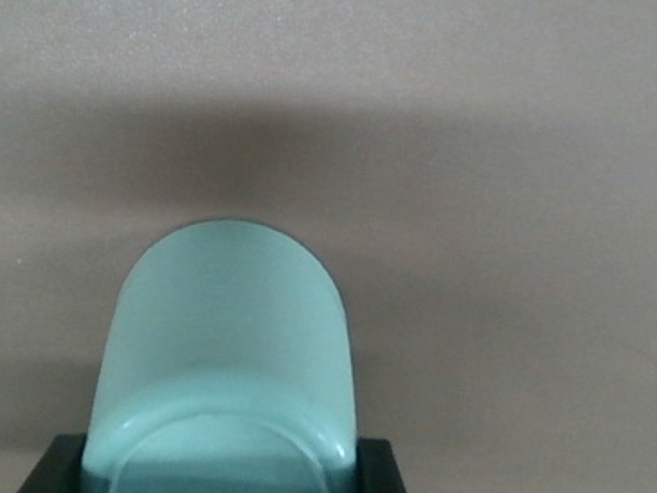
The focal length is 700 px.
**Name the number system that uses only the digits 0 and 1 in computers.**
Binary

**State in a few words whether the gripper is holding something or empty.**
Positioned around a cup-like object

**farther from camera: the spot at pixel (465, 69) or the mint-green cup located at (225, 342)?**
the spot at pixel (465, 69)

**depth from camera for the spot at pixel (387, 353)
No need to be exact. Write numbers in words.**
twenty-two centimetres

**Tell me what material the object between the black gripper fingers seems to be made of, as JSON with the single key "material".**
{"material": "plastic or glazed ceramic"}

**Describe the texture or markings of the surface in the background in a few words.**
Fine-grained, mostly plain, with soft shadows

